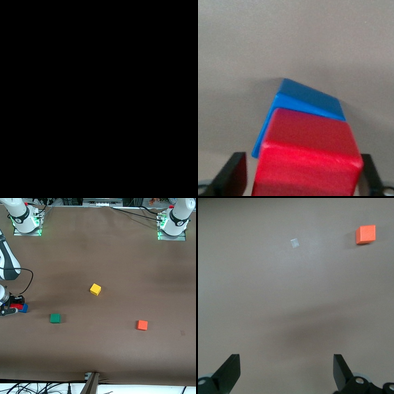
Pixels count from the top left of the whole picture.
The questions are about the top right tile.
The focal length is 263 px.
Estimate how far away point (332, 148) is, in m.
0.13
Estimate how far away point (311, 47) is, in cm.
21.4
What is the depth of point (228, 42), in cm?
21.2
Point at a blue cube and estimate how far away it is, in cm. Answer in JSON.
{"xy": [305, 104], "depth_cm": 17.7}
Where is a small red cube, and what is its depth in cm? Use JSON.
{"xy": [304, 177], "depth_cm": 12.7}
